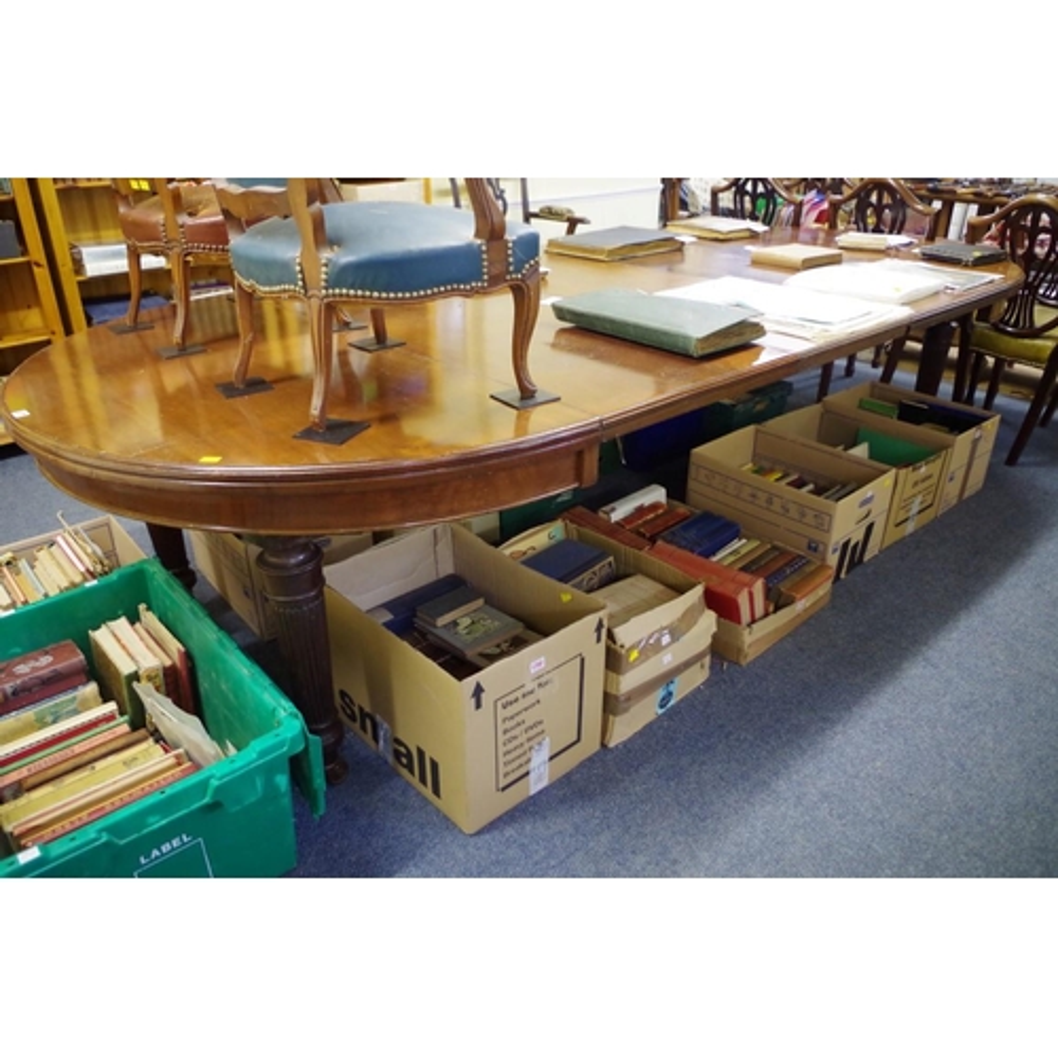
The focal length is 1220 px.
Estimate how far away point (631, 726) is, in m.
2.280
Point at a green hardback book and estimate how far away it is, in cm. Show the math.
Position in the image: (661, 320)
Edges: (553, 305), (762, 333)
Span in the image = √((762 − 553)² + (333 − 305)²) = 211 px
True span ≈ 38.9 cm
Distance from the camera = focal length × true span ÷ span in the image = 1220 × 38.9 ÷ 211 = 224.9 cm
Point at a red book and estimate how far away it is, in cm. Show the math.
Position in the image: (720, 585)
Edges: (657, 542), (764, 614)
Span in the image = √((764 − 657)² + (614 − 542)²) = 129 px
True span ≈ 26.1 cm
Distance from the camera = focal length × true span ÷ span in the image = 1220 × 26.1 ÷ 129 = 246.8 cm
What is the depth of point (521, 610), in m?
2.334
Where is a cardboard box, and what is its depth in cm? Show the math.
Position in the image: (483, 707)
Edges: (337, 563), (572, 769)
Span in the image = √((572 − 337)² + (769 − 563)²) = 313 px
True span ≈ 53.9 cm
Distance from the camera = focal length × true span ÷ span in the image = 1220 × 53.9 ÷ 313 = 210.1 cm
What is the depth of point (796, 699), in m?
2.392
